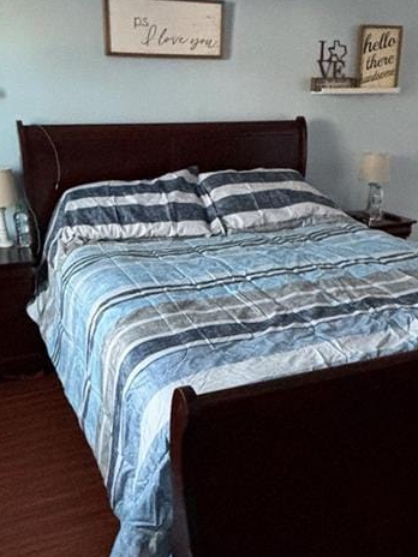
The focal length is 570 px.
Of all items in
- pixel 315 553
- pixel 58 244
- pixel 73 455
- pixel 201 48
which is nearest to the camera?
pixel 315 553

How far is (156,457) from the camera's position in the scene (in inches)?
49.4

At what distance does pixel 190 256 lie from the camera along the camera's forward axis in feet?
7.94

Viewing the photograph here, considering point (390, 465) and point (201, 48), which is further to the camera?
point (201, 48)

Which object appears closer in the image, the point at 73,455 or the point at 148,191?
the point at 73,455

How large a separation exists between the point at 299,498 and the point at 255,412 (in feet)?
0.90

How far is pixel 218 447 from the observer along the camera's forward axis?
105cm

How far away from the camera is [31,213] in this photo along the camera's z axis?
115 inches

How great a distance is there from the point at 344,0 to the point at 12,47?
1.92 meters

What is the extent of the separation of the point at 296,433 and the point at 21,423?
171 centimetres

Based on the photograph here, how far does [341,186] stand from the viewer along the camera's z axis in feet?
12.4

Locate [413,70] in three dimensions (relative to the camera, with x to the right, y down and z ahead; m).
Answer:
(1.35, -1.37, 3.78)

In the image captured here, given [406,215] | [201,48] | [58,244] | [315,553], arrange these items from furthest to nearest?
[406,215] > [201,48] > [58,244] > [315,553]

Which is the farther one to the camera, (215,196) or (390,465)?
(215,196)

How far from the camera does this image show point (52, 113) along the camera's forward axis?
9.69ft

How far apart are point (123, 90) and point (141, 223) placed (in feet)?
2.71

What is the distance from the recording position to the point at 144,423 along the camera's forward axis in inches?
53.6

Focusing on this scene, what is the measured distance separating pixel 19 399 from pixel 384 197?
2.73 m

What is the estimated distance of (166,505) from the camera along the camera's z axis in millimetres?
1252

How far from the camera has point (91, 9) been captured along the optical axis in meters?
2.89

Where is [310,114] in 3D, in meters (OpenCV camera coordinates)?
(0.63, -1.01, 3.56)

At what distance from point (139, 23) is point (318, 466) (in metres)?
2.55

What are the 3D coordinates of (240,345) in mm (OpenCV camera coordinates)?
(89, 187, 1576)
